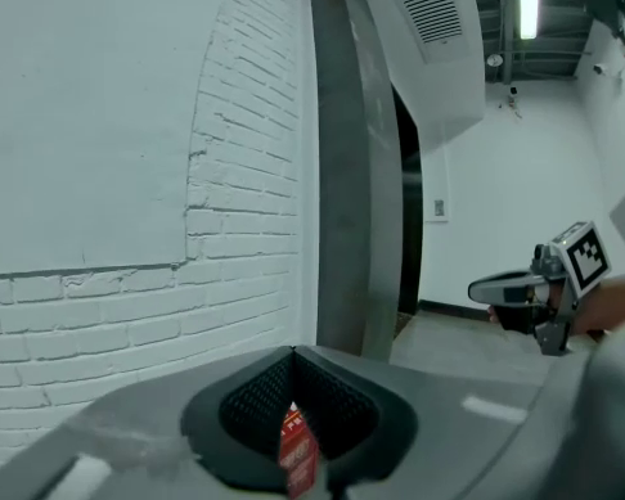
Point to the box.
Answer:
(296,447)

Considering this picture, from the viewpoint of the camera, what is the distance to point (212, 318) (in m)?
0.448

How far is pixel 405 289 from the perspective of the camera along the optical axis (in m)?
2.374

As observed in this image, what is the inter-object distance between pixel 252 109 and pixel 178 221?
40.1 centimetres

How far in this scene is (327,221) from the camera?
26.74 inches

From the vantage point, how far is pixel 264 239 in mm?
561

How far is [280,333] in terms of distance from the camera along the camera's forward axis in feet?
2.098

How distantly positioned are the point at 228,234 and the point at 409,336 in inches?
81.00

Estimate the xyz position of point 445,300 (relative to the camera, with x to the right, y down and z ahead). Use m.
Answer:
(1.738, 0.647, 2.302)

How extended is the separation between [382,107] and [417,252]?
6.498 feet

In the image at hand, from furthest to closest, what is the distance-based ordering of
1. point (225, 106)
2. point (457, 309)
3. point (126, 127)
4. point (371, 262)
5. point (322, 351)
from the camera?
point (457, 309) > point (371, 262) > point (225, 106) > point (126, 127) > point (322, 351)

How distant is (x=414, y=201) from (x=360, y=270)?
2094mm

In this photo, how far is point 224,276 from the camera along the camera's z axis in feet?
1.542

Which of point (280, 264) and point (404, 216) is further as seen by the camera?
point (404, 216)

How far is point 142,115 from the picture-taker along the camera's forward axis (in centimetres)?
26.8

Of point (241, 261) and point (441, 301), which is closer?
point (241, 261)

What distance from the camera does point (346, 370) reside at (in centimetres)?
8.0

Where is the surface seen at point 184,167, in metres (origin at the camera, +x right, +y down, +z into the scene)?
(-0.287, -0.190, 0.362)
